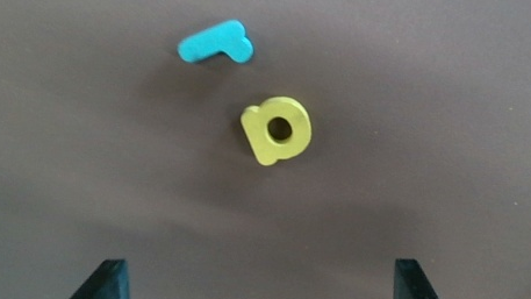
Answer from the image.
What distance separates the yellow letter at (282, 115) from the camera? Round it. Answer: I'd estimate 0.18 m.
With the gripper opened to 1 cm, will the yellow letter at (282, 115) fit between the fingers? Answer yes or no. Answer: no
